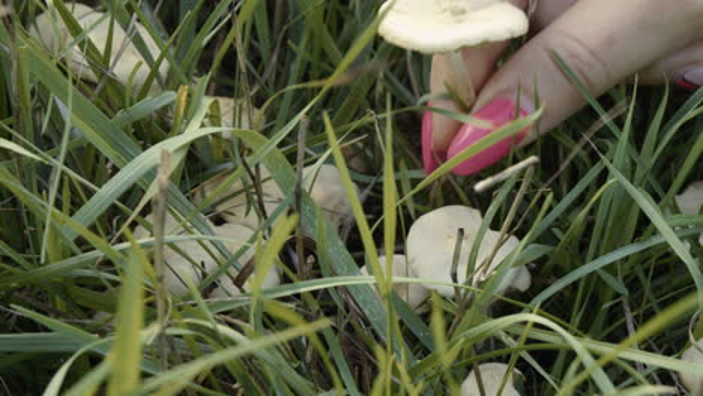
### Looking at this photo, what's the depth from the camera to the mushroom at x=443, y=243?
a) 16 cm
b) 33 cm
b

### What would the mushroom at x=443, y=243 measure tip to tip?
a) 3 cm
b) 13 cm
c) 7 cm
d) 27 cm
a

